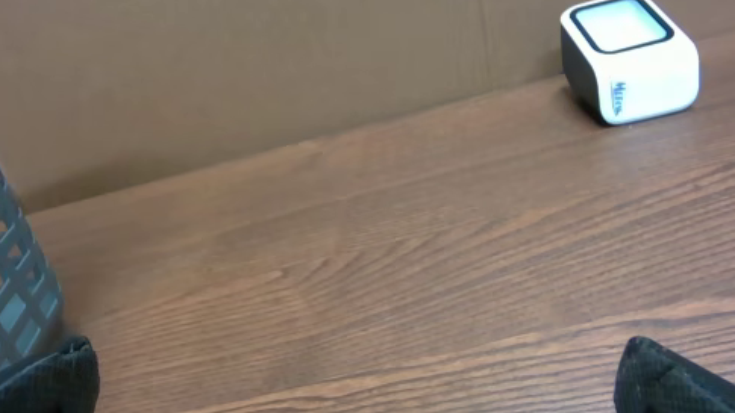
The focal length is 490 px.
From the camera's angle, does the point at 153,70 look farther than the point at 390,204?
Yes

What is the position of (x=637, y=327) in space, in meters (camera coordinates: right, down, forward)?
(0.153, 0.069, 0.286)

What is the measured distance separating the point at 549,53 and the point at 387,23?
0.663 feet

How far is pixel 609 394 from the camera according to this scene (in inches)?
3.57

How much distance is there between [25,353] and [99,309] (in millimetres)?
98

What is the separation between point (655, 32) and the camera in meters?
0.464

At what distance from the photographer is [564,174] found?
0.429m

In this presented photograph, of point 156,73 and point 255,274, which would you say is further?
point 156,73

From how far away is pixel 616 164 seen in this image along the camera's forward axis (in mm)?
423

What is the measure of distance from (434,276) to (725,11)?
517 millimetres

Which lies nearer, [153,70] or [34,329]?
[34,329]

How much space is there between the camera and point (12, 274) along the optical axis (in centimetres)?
33.8

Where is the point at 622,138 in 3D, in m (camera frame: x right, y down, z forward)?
(0.232, -0.063, 0.455)

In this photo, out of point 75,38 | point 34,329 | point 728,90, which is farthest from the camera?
point 75,38

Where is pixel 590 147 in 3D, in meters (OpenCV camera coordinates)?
(0.203, -0.054, 0.454)

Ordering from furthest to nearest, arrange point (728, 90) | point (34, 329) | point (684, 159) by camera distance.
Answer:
point (728, 90), point (684, 159), point (34, 329)

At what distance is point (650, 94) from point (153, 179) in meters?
0.599

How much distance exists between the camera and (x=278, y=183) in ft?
1.799

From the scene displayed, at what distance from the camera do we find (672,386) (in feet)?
0.246

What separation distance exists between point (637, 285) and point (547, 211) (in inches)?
3.81

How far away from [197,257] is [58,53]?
1.124 ft

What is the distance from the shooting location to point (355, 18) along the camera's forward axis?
56.9 cm

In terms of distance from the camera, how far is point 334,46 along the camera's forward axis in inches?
23.01
